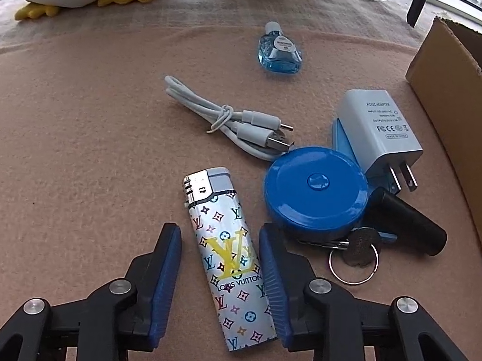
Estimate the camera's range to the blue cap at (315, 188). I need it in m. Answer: The camera is 0.119 m from the blue cap at (315, 188).
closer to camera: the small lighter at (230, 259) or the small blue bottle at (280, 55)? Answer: The small lighter, by the look of it.
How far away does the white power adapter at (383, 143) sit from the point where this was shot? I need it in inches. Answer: I'd estimate 4.9 in.
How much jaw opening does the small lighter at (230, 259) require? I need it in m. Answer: Close to 0.020 m.
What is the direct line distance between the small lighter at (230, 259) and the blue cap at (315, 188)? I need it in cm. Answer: I'd say 4.6 cm.
